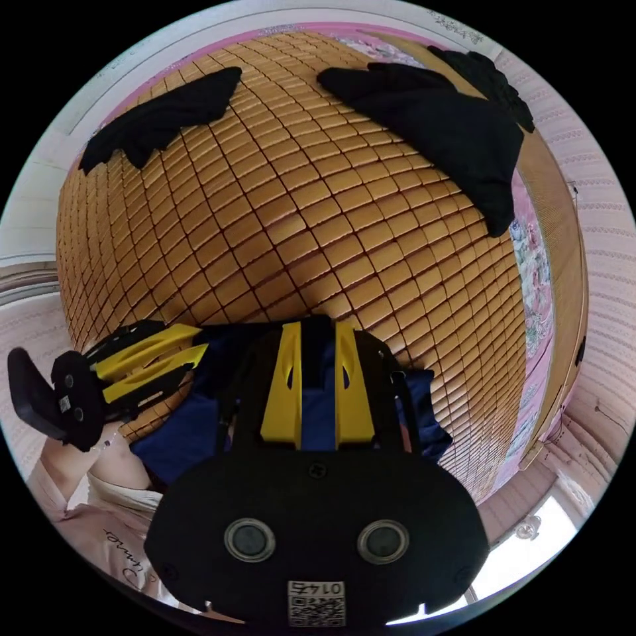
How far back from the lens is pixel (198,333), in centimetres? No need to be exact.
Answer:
Roughly 18 cm.
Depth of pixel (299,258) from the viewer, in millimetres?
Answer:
Depth: 176 mm.
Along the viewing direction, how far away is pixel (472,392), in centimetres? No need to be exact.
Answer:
23 cm or so.
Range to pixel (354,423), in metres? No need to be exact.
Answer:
It's roughly 0.06 m from the lens.
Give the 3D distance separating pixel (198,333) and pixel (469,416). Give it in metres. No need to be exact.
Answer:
Best guess: 0.43 m.
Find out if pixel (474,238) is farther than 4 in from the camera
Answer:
Yes
